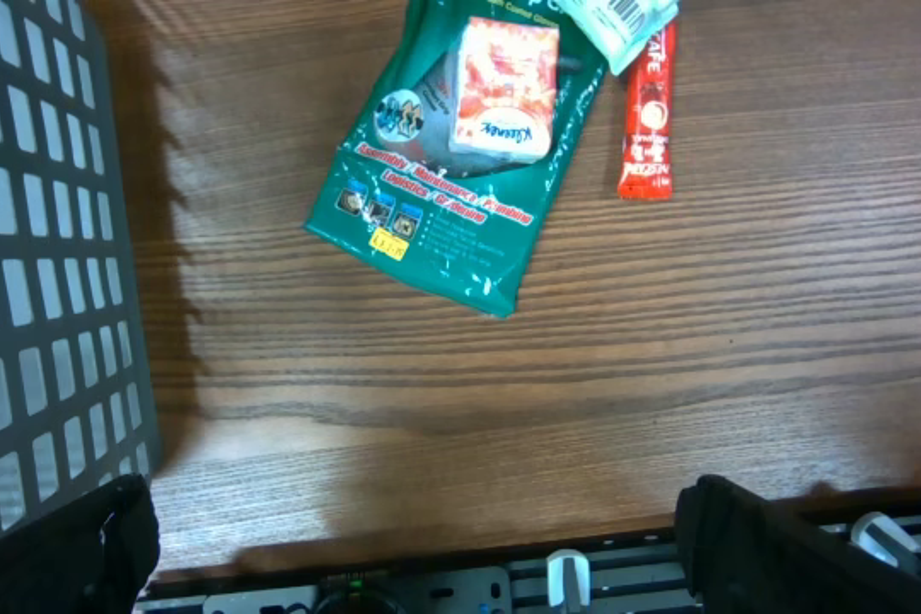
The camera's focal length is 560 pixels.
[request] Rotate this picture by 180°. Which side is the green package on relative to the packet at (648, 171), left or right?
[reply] Right.
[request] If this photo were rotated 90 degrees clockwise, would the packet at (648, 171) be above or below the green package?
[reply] Below.
